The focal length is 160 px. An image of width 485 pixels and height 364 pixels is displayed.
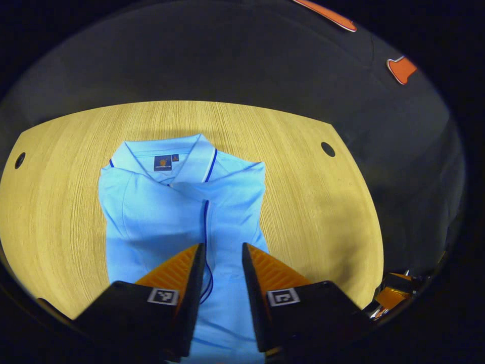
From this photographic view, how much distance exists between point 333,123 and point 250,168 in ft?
1.52

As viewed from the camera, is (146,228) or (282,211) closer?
(146,228)

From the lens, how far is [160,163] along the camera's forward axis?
0.23m

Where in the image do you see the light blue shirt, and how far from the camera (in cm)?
(183, 212), 20.1 cm

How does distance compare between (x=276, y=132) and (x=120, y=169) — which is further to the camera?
(x=276, y=132)

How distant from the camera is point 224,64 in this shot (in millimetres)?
260

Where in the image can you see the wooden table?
(52, 202)

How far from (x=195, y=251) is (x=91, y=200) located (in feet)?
0.67

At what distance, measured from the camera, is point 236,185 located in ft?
0.80

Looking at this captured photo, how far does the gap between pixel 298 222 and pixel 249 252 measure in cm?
16.9

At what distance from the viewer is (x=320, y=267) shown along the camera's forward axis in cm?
23.5

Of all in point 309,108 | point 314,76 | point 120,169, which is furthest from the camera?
point 309,108

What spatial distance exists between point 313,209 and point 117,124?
0.46 metres

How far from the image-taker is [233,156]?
281 mm

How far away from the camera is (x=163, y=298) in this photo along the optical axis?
0.06m

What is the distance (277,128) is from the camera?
38.1 cm

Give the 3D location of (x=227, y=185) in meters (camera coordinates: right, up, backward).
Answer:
(-0.021, -0.006, -0.241)

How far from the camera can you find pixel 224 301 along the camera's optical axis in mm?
163

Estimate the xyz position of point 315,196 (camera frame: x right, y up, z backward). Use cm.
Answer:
(15.1, -3.3, -30.7)
